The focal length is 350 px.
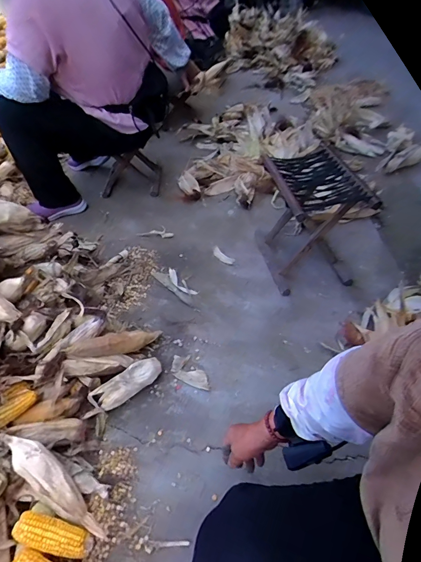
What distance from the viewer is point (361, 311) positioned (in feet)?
3.710

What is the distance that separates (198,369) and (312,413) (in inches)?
19.06

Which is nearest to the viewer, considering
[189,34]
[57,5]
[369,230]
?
[57,5]

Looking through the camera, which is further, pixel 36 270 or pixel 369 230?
pixel 369 230

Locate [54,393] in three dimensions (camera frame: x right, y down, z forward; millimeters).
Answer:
(-367, 264, 835)

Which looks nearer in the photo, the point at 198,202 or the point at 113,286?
the point at 113,286

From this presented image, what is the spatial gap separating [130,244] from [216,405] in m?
0.698

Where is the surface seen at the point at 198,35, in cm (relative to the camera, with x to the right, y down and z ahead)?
(-6.7, -139.5, 201.4)

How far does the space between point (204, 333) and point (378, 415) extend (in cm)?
71.4

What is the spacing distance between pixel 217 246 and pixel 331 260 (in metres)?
0.421

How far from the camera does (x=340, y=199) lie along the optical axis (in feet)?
3.445

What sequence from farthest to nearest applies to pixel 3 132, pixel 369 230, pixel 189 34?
pixel 189 34 → pixel 369 230 → pixel 3 132

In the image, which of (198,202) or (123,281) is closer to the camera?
(123,281)

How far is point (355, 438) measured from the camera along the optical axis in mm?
508

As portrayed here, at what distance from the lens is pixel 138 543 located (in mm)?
702

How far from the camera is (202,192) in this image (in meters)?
1.557

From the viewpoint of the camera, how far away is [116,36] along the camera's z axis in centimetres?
107.0

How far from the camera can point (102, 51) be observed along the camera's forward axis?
1.065 metres

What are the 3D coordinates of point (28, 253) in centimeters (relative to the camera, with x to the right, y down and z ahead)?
(-52.5, -8.0, 102.4)

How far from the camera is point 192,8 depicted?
6.123 ft

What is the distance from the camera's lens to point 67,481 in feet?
2.331

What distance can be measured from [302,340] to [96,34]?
107.5 centimetres

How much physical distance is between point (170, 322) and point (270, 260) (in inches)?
17.18
